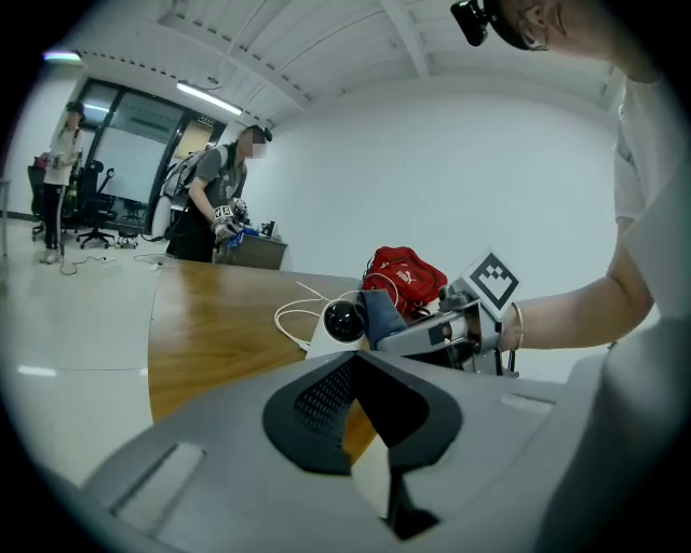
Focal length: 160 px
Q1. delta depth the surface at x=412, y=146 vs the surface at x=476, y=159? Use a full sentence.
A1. The additional distance from the camera to the surface at x=412, y=146, beyond the surface at x=476, y=159, is 23.7 cm.

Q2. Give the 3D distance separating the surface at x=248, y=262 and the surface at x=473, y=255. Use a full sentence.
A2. A straight line from the surface at x=248, y=262 to the surface at x=473, y=255 would be 170.1 cm long.

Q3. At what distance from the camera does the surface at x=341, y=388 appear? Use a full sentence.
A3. Along the camera's viewing axis, the surface at x=341, y=388 is 8.1 cm out.

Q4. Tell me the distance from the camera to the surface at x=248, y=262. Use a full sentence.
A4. In this image, the depth of the surface at x=248, y=262 is roughly 134.8 cm.

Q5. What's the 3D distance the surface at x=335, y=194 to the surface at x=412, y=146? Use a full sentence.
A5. Going straight from the surface at x=335, y=194 to the surface at x=412, y=146 covers 73.7 cm.

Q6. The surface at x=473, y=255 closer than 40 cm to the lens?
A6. no

